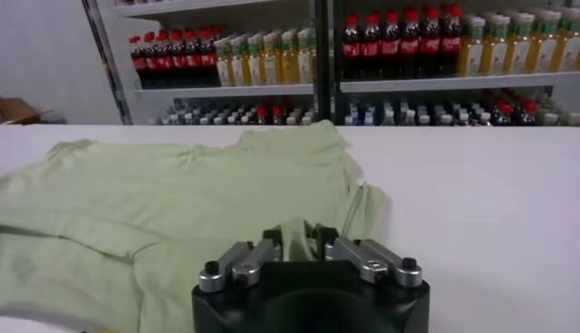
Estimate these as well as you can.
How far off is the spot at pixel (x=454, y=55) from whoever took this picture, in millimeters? Approx. 1090mm.
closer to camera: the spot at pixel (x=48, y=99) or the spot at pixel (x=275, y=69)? The spot at pixel (x=275, y=69).
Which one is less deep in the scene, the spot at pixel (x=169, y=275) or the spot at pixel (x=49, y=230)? The spot at pixel (x=169, y=275).
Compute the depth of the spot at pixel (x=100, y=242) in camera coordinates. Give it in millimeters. Approx. 304mm.
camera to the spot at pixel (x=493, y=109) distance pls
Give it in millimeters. Approx. 1194mm.
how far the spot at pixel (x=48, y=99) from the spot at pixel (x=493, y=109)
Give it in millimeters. Approx. 3031mm.
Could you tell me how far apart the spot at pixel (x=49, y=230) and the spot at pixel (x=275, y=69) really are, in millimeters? Approx. 1057mm.
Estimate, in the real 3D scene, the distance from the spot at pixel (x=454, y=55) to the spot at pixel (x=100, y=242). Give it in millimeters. Approx. 1216mm.
